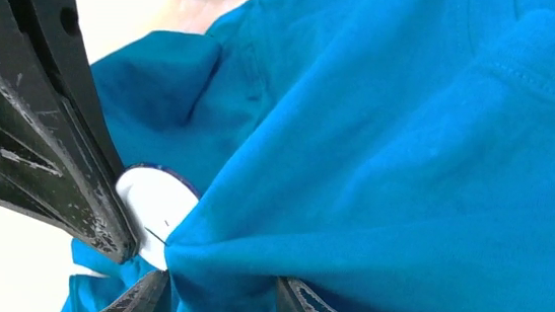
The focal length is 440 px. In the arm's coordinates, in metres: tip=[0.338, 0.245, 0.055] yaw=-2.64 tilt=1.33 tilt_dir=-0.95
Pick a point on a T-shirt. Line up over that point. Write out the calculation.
T-shirt: at (404, 121)
Spot straight below the gripper: (221, 281)
Error right in the image ~ 0.066 m
Error up in the image ~ 0.053 m
Image right, in the arm's axes = (cos(yaw), sin(yaw)) = (cos(-2.64), sin(-2.64)) = (-0.877, -0.481)
Image up, in the arm's axes = (-sin(yaw), cos(yaw)) = (0.481, -0.877)
Move = error right * image right + error up * image up = 0.066 * (-0.877, -0.481) + 0.053 * (0.481, -0.877) = (-0.032, -0.078) m
New position = tip + move = (0.338, 0.245) + (-0.032, -0.078) = (0.306, 0.167) m
Distance to move = sqrt((-0.032)**2 + (-0.078)**2) = 0.084 m
Lined up to begin with (within 0.02 m)? 0.084 >= 0.02, so no
